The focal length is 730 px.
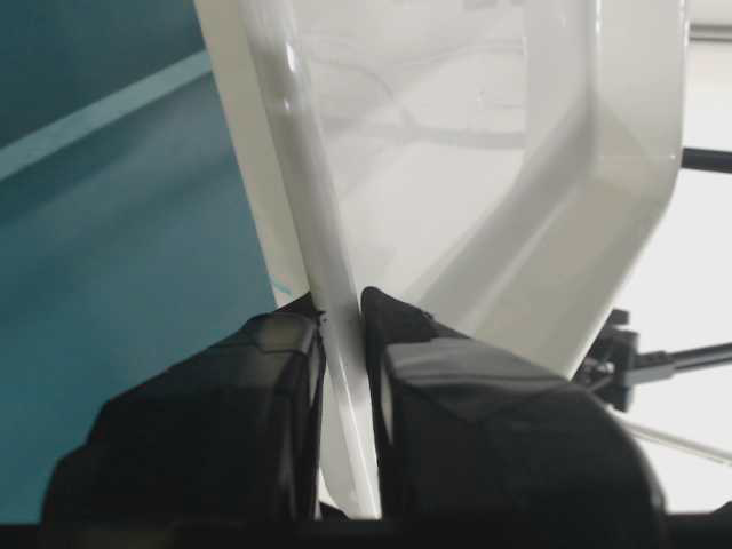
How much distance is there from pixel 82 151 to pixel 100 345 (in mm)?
96

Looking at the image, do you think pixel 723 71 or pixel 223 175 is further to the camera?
pixel 723 71

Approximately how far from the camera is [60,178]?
1.071 ft

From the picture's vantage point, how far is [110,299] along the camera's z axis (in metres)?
0.361

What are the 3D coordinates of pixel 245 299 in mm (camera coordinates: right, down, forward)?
(-68, 18, 458)

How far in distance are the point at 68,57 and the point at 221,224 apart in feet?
0.437

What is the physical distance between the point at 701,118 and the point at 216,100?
1.055 meters

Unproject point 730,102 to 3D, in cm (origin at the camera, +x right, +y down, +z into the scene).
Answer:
(61.7, -27.5, 118.3)

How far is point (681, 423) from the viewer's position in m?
1.556

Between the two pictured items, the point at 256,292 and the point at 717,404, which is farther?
the point at 717,404

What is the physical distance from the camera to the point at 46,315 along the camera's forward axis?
0.331 metres

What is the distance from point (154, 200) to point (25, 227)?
7.5 centimetres

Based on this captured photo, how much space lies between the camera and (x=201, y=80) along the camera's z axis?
39.5 cm

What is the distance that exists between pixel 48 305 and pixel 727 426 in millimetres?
1524

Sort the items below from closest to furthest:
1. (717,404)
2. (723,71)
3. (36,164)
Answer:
(36,164) → (723,71) → (717,404)

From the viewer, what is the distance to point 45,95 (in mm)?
313

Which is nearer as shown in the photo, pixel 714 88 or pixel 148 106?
pixel 148 106

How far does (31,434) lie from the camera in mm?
336

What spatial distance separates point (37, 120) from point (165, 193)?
0.084m

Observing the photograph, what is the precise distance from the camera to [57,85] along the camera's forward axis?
31.7 centimetres

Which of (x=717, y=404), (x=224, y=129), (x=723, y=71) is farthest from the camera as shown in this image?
(x=717, y=404)

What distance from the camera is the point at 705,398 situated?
4.947 feet

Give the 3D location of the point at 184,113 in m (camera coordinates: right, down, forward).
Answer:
(-0.090, -0.084, 0.390)
